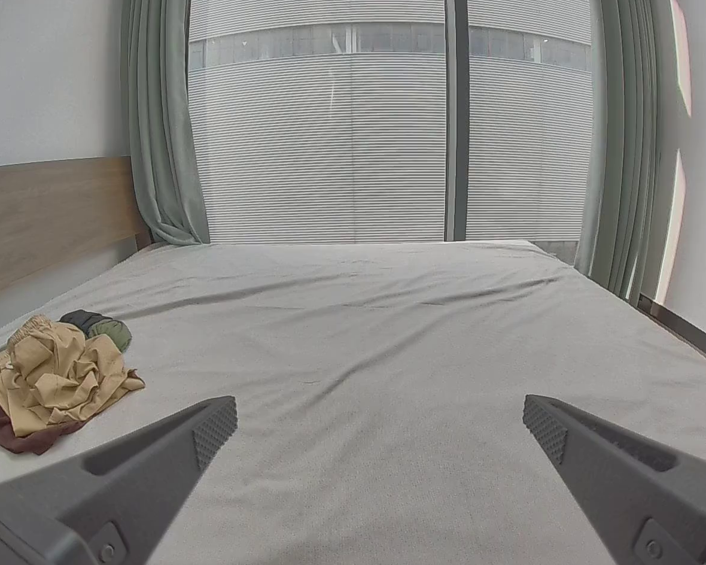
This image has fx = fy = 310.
**Question:** How far is the spot at pixel (360, 27) from where the picture was taken?
**Answer:** 1.23 metres from the camera.

**Question:** depth of the spot at pixel (267, 90)
**Answer:** Somewhere near 1.36 metres.

**Question:** Identify whichever of the spot at pixel (605, 136) and the spot at pixel (271, 441) lies farther from the camera.
**Answer:** The spot at pixel (605, 136).

**Question:** Is the spot at pixel (547, 249) less than 2.5 metres from the camera? Yes or no?
**Answer:** yes

**Question:** What is the distance between the spot at pixel (605, 136) and the spot at pixel (146, 93), measured point to point?
**Answer:** About 2.25 metres, straight-line.

